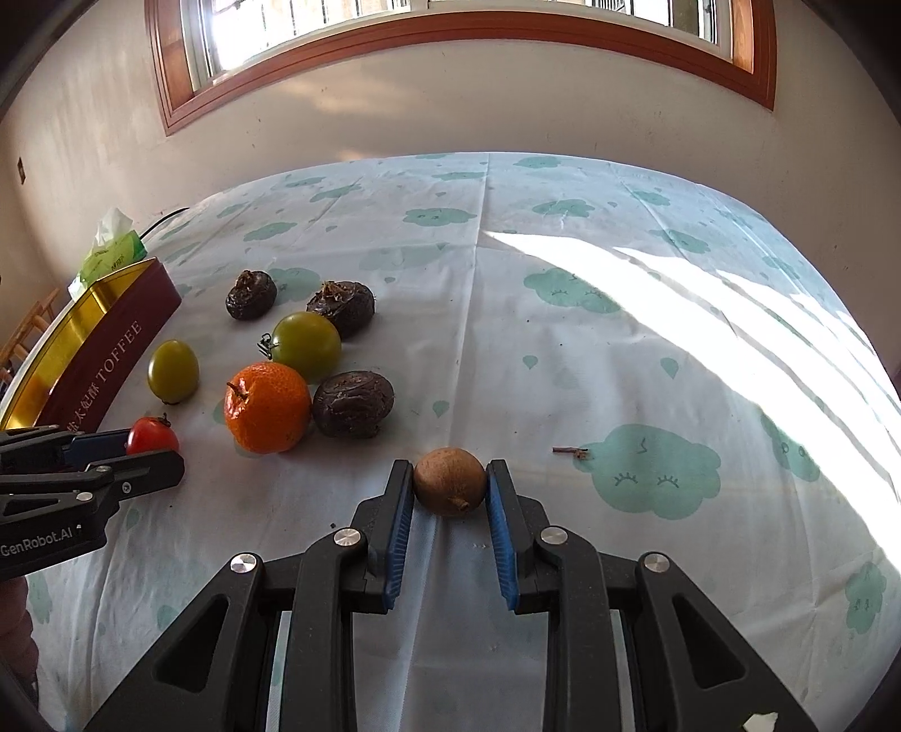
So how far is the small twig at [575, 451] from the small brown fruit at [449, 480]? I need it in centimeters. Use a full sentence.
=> The small twig at [575, 451] and the small brown fruit at [449, 480] sit about 5.8cm from each other.
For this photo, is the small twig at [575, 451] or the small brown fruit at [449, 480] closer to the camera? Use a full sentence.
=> Comparing the small twig at [575, 451] with the small brown fruit at [449, 480], the nearer to the camera is the small brown fruit.
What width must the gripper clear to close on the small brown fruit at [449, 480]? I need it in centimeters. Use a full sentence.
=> From the image, the width of the small brown fruit at [449, 480] is estimated at 2.4cm.
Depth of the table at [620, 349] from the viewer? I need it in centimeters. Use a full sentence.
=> The range from the camera to the table at [620, 349] is 16.7cm.
